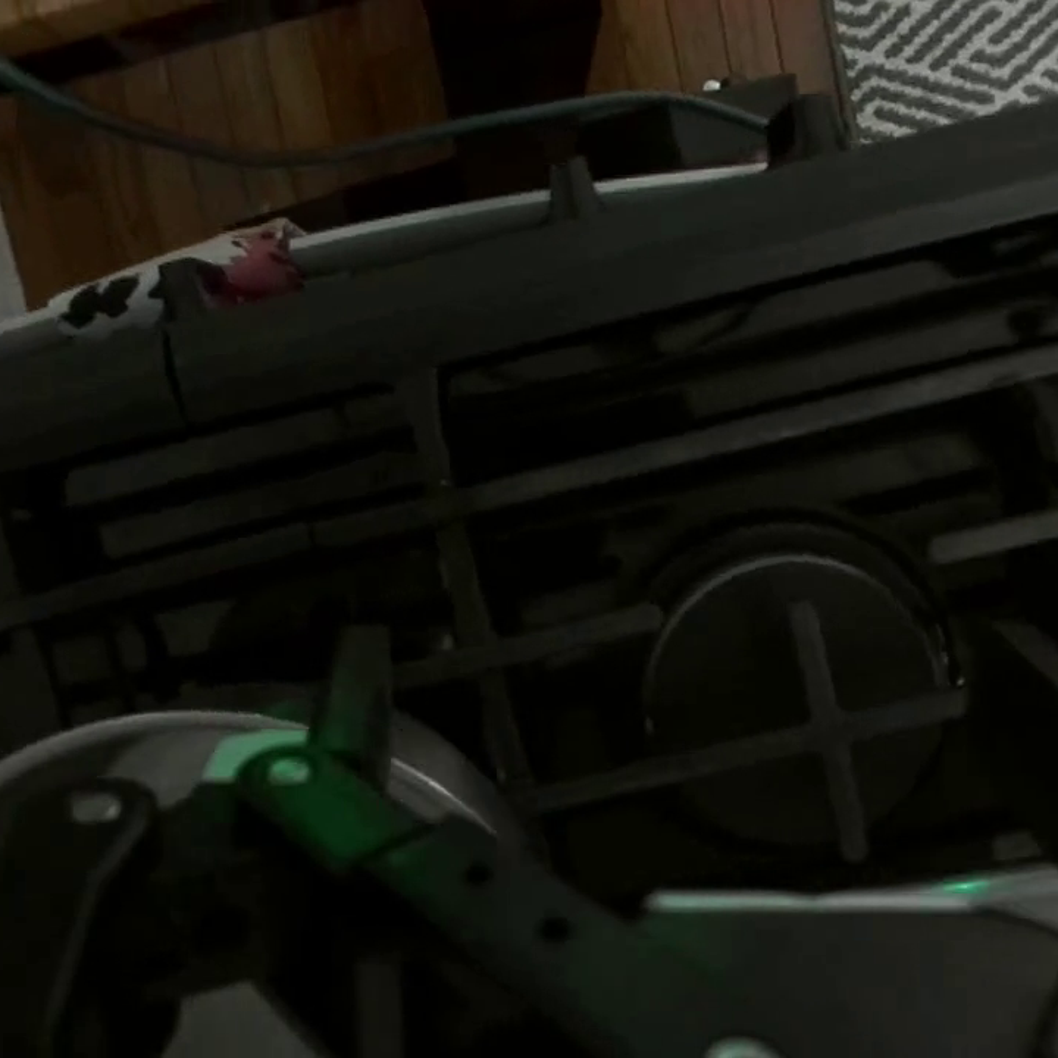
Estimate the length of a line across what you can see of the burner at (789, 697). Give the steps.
Actual span ~ 12.0 cm
Endpoints: (763, 843), (822, 519)
Apparent span = sqrt((822 - 763)**2 + (843 - 519)**2) = 329 px
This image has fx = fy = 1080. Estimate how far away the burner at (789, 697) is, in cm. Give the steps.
Distance = focal length * actual span / apparent span = 1080 * 12.0 / 329 = 39.4 cm
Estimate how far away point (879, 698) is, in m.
0.38
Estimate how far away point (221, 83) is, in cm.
128.4
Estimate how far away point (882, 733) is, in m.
0.36
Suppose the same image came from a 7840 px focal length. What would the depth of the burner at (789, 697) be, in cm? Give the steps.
Distance = focal length * actual span / apparent span = 7840 * 12.0 / 329 = 286.0 cm
